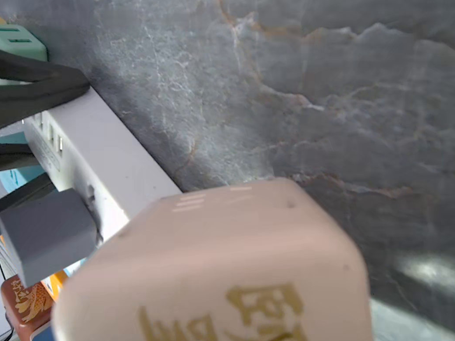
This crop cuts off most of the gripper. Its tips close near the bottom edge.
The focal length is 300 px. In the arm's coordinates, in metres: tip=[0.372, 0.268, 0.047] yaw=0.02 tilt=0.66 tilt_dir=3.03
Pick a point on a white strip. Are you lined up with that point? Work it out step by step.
White strip: pixel (104, 141)
Where the gripper would land if it went straight down: (283, 278)
Offset right in the image ≈ -0.095 m
Offset up in the image ≈ 0.039 m
Image right, in the arm's axes = (cos(yaw), sin(yaw)) = (cos(0.02), sin(0.02)) = (1.000, 0.020)
Image up, in the arm's axes = (-sin(yaw), cos(yaw)) = (-0.020, 1.000)
Move = offset right × image right + offset up × image up = -0.095 × (1.000, 0.020) + 0.039 × (-0.020, 1.000) = (-0.096, 0.037) m
Target = tip + move = (0.372, 0.268) + (-0.096, 0.037) = (0.276, 0.305) m
Distance to move = √((-0.096)² + 0.037²) = 0.103 m
Lined up (within 0.02 m)? 0.103 ≥ 0.02, so no
